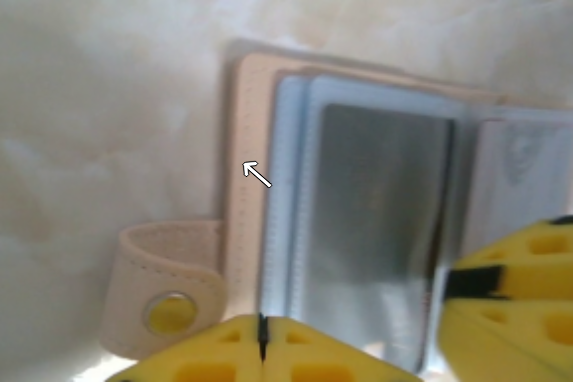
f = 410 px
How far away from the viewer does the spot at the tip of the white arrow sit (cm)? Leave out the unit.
10.4
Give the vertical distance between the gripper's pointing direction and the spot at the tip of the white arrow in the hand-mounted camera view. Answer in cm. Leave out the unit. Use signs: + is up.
3.2
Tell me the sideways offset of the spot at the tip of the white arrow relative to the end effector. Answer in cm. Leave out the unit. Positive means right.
-0.5
